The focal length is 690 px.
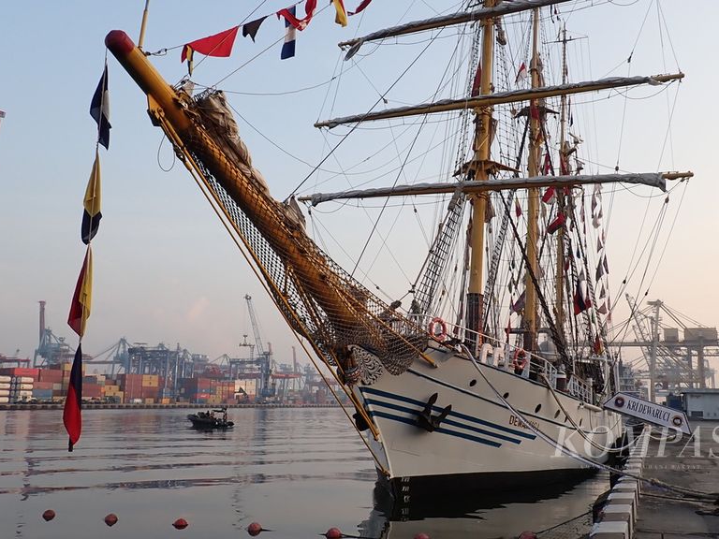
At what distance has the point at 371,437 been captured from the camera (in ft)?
52.8

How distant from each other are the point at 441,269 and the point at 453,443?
5.38 metres

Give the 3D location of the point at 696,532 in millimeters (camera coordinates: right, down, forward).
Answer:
(4411, 3458, 8784)

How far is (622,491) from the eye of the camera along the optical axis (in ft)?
36.1

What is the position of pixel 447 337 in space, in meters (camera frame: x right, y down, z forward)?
(2.01, 1.54, 15.51)

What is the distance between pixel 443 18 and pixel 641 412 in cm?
1436

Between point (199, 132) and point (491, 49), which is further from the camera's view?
point (491, 49)

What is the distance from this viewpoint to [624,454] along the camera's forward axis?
2761 centimetres

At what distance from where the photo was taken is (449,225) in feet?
65.0

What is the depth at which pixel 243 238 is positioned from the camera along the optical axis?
43.0 feet

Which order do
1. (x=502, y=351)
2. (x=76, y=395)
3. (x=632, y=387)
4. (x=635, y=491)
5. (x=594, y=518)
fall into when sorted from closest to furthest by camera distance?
1. (x=76, y=395)
2. (x=635, y=491)
3. (x=594, y=518)
4. (x=502, y=351)
5. (x=632, y=387)

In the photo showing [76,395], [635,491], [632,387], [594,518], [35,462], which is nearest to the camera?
[76,395]

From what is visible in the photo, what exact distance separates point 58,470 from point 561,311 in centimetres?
2207

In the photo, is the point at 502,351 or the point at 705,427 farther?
the point at 705,427

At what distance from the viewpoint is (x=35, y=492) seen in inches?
777

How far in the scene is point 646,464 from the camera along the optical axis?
17.2 m

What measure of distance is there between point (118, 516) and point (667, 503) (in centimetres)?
1166

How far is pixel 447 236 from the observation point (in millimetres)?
19426

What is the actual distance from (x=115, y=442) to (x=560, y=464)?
109 feet

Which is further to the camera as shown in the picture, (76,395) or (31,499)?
(31,499)

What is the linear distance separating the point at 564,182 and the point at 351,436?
44.9 m

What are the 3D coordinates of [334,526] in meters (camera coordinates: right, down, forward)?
(-0.51, 5.40, 14.57)

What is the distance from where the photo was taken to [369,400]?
49.0ft
